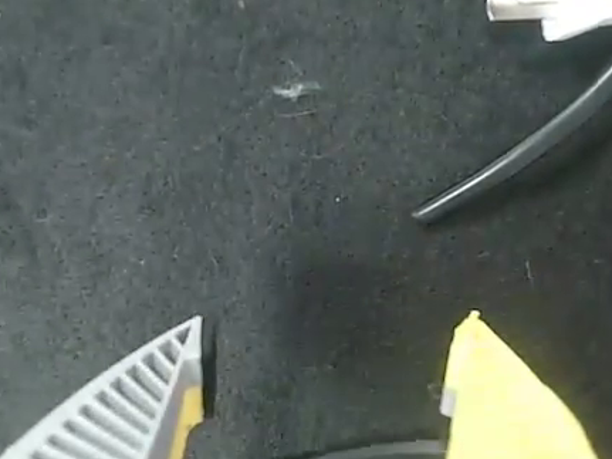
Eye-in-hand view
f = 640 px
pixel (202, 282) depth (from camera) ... 15 centimeters
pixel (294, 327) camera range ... 15 centimeters
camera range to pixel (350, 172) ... 15 centimeters
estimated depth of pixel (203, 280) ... 15 centimeters
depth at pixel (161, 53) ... 15 centimeters
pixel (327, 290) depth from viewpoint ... 15 centimeters
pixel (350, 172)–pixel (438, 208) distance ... 2 centimeters
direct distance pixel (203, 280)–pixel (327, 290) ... 3 centimeters
